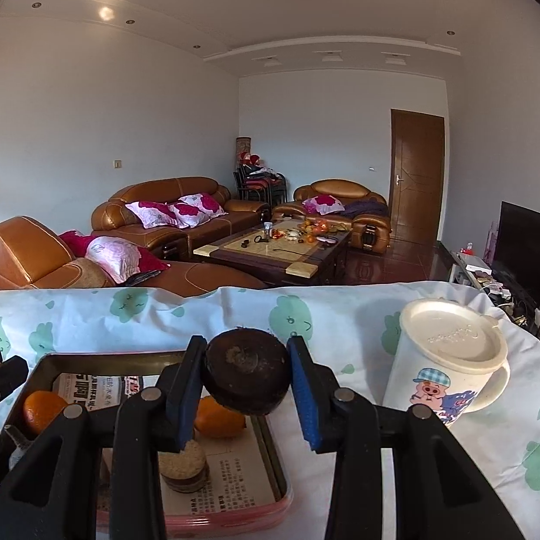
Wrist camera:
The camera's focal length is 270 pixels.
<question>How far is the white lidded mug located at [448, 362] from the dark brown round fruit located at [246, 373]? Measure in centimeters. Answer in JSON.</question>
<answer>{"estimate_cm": 13.0}</answer>
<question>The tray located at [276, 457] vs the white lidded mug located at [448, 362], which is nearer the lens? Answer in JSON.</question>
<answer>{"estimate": "white lidded mug"}</answer>
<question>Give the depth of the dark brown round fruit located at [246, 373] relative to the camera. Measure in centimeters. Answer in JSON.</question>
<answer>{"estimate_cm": 9.9}</answer>
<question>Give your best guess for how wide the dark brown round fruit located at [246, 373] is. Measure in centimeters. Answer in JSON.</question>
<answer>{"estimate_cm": 3.7}</answer>
